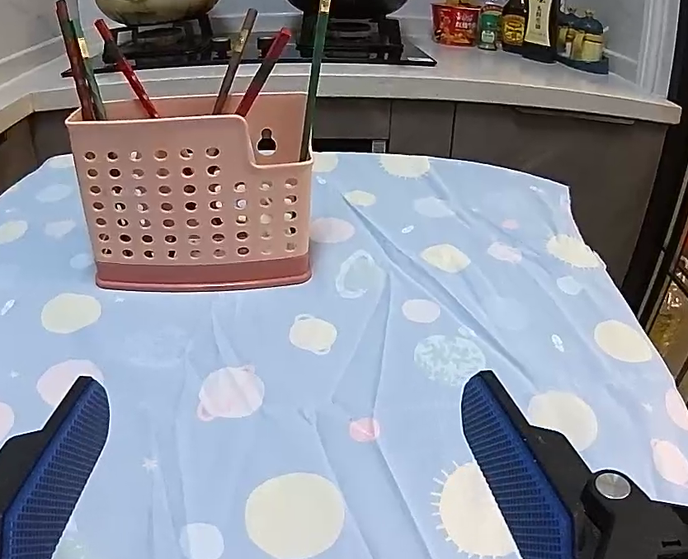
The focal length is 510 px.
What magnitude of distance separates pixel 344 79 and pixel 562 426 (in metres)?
0.698

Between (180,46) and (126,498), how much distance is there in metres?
1.018

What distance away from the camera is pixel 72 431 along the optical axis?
8.6 centimetres

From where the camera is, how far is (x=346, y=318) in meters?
0.387

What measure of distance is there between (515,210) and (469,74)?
45.6cm

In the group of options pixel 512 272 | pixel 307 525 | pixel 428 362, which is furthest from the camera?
pixel 512 272

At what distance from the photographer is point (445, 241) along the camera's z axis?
0.492 metres

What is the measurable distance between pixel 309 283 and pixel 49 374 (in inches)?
8.59

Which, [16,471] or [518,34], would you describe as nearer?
[16,471]

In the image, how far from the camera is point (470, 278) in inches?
17.32

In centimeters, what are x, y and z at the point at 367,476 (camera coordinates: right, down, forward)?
(1.5, 11.1, 27.3)

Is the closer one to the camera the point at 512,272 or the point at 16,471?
the point at 16,471

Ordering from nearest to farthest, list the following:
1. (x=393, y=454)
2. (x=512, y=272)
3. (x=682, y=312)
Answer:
(x=393, y=454) < (x=512, y=272) < (x=682, y=312)

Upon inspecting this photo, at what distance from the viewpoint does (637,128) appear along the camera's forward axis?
91.8 cm

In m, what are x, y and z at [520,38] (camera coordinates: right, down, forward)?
(0.463, -0.599, 1.144)

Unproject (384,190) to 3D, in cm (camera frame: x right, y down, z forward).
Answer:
(4.6, -10.0, 57.2)

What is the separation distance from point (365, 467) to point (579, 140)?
2.903ft

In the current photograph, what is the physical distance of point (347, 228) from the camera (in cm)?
50.1

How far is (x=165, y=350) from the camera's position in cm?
34.3

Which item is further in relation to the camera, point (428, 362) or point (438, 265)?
point (438, 265)

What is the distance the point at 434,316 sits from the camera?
39.4cm

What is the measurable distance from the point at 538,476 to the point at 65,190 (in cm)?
61.0

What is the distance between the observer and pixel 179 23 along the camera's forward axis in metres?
0.983
